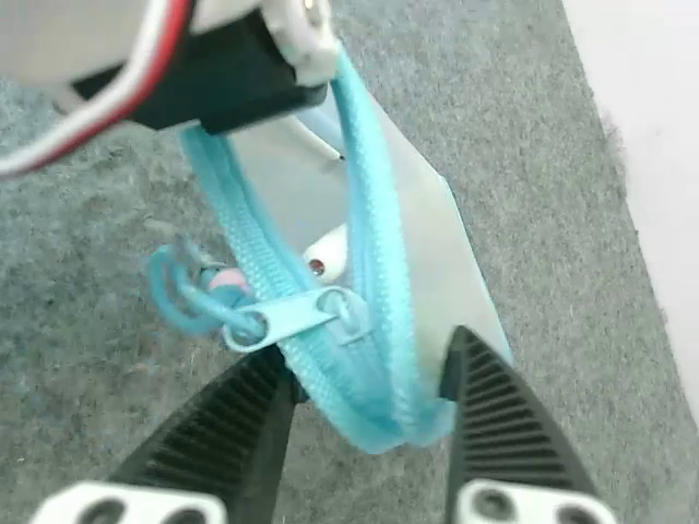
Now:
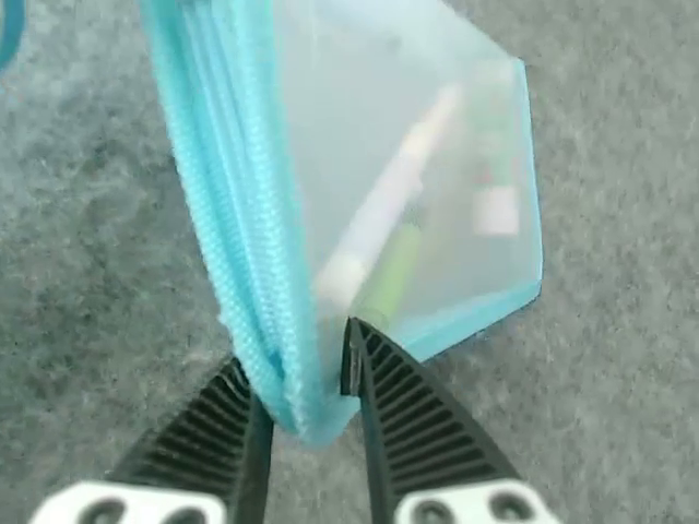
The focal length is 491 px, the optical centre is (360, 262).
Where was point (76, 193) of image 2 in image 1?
[80, 185]
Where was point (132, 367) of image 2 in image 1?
[77, 361]
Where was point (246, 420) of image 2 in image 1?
on the gripper
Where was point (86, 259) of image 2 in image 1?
[68, 247]
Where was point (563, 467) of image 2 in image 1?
out of view
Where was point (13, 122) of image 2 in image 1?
[42, 105]
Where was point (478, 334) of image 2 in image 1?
hidden
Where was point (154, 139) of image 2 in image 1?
[167, 162]
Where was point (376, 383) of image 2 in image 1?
on the gripper
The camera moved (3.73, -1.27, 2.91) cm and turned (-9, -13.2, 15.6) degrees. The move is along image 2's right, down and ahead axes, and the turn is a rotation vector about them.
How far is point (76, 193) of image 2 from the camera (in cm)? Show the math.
Same point in image 1: (80, 185)
Lens distortion: small
With the camera's turn undone = (80, 185) rotated by (9, 13.2, -15.6) degrees = (190, 175)
Parallax in x = 190 - 76 = 114 px
Pixels from centre = 190 - 360 = -170 px
Depth = (focal length × move right - pixels from centre × move ahead) / parallax = (491 × 3.73 - (-170) × 2.91) / 114 = (1831.43 - (-494.7)) / 114 = 2326.13 / 114 = 20.4 cm
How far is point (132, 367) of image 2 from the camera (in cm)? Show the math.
Same point in image 1: (77, 361)
Lens distortion: small
With the camera's turn undone = (77, 361) rotated by (9, 13.2, -15.6) degrees = (238, 327)
Parallax in x = 238 - 132 = 106 px
Pixels from centre = 238 - 360 = -122 px
Depth = (focal length × move right - pixels from centre × move ahead) / parallax = (491 × 3.73 - (-122) × 2.91) / 106 = (1831.43 - (-355.02)) / 106 = 2186.45 / 106 = 20.6 cm
